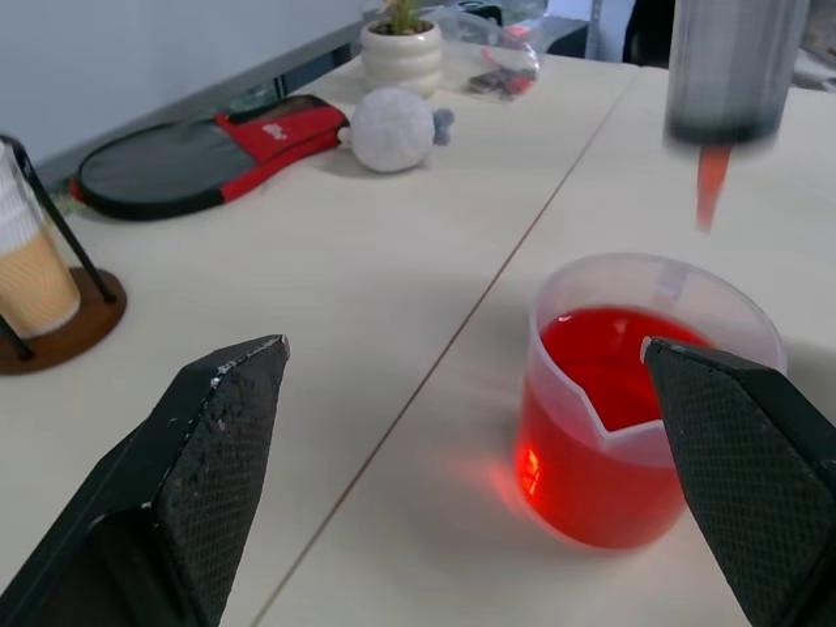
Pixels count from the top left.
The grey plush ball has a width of 75 millimeters.
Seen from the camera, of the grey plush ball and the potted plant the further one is the potted plant.
